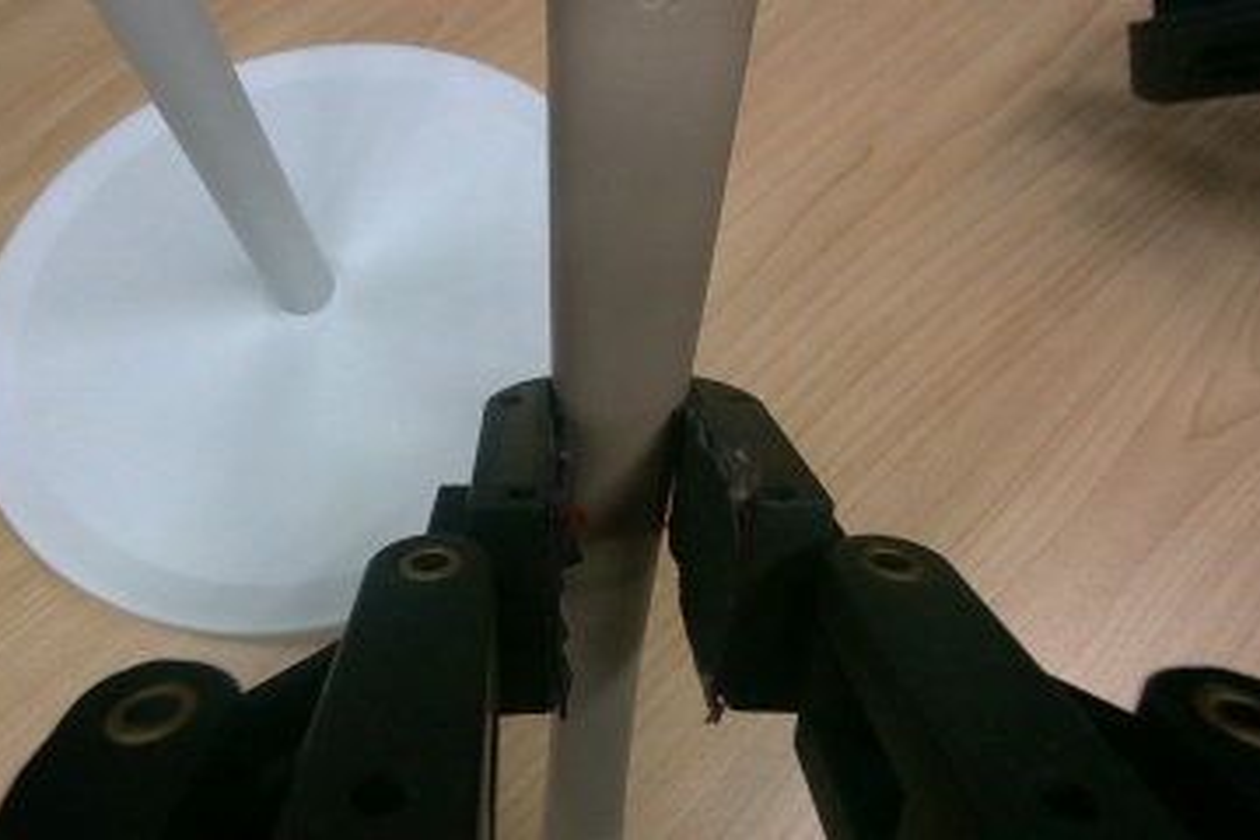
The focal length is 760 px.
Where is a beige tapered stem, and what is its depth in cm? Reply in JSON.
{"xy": [183, 47], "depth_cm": 15.2}
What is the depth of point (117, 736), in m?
0.056
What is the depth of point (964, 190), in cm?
24.6
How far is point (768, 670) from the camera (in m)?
0.082
